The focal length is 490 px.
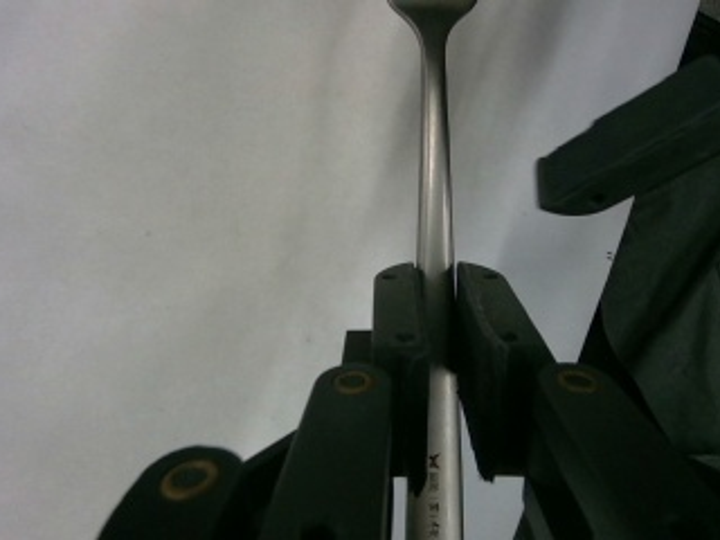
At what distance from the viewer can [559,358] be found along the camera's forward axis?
0.162 metres

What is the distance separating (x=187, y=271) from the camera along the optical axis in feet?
0.489

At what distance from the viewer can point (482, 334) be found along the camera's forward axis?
75mm

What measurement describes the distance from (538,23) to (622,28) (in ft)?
0.106

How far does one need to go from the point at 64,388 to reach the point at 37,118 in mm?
77

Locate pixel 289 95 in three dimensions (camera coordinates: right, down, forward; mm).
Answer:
(-22, -54, 153)

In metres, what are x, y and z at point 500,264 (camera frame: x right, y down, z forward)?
(0.047, -0.002, 0.160)

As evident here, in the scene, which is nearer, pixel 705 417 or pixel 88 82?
pixel 88 82

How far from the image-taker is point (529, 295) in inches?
6.35

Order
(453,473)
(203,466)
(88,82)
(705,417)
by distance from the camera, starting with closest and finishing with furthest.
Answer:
(203,466) < (453,473) < (88,82) < (705,417)

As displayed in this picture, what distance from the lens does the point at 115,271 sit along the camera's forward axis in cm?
14.7

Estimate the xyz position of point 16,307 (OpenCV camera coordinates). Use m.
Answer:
(-0.096, 0.010, 0.144)

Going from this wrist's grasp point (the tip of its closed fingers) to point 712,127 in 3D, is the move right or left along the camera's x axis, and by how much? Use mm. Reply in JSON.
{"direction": "right", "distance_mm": 44}

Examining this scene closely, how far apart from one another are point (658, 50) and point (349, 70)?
0.371ft

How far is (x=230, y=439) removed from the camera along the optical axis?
14.9 centimetres

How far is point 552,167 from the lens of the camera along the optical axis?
0.109 m

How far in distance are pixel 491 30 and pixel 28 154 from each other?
5.80 inches

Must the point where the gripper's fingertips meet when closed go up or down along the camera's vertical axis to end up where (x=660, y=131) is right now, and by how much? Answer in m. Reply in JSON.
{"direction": "up", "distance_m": 0.034}

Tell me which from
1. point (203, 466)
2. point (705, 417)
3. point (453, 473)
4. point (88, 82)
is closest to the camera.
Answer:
point (203, 466)

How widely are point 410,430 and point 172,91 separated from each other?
12.6 cm

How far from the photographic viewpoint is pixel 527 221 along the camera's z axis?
16.2 cm

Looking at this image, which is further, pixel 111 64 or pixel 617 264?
pixel 617 264

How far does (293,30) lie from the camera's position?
15.4cm

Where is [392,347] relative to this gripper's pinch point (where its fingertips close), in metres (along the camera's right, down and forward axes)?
(-0.013, 0.004, -0.040)

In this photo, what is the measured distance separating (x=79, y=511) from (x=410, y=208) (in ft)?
0.432

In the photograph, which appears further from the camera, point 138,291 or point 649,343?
point 649,343

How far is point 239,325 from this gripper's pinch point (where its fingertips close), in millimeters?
67
